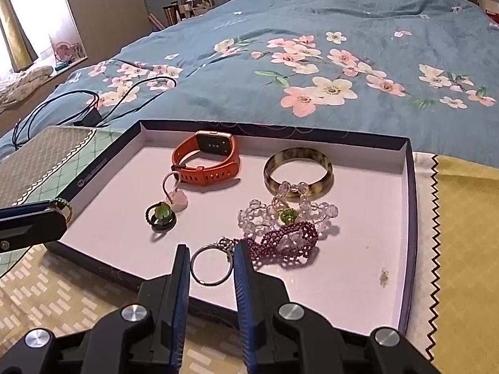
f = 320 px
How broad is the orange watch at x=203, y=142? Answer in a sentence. The estimated width of the orange watch at x=203, y=142 is 2.7 in.
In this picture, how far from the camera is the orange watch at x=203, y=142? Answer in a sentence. From the viewpoint of this photo, the orange watch at x=203, y=142 is 13.0 in away.
